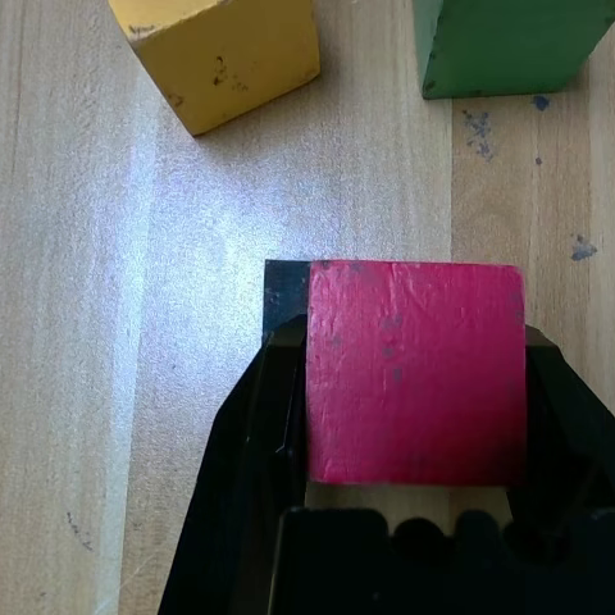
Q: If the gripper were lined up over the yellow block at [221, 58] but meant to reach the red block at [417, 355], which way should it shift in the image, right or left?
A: right
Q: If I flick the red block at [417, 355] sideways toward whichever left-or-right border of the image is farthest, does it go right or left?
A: left
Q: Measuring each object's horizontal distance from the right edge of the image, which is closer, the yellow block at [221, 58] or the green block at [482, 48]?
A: the green block
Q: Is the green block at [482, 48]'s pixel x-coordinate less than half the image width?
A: no
